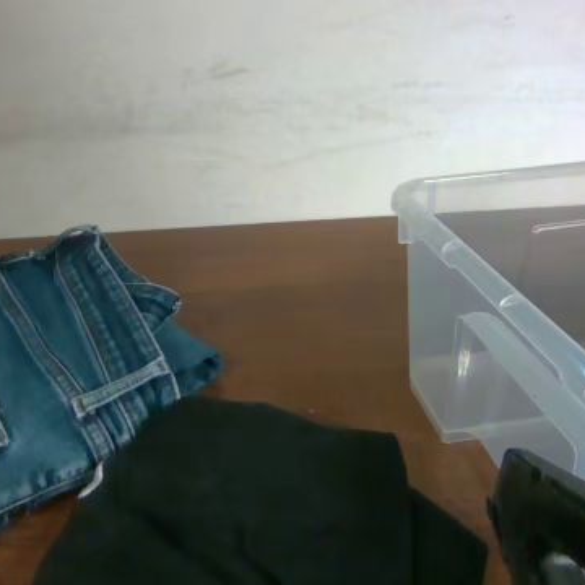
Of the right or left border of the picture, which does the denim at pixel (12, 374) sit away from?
Right

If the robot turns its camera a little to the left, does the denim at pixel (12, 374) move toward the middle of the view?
Yes

